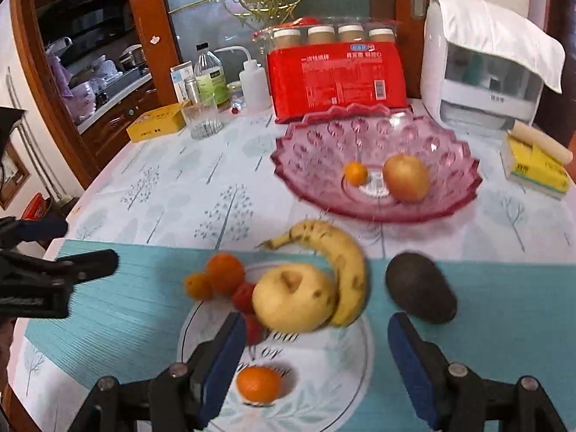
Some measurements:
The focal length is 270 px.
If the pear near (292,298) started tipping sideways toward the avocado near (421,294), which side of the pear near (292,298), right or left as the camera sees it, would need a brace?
right
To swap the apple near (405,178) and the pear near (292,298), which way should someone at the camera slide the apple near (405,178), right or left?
left
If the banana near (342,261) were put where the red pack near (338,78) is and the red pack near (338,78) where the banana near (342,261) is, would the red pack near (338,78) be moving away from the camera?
no
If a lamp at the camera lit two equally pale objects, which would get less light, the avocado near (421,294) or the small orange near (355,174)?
the small orange
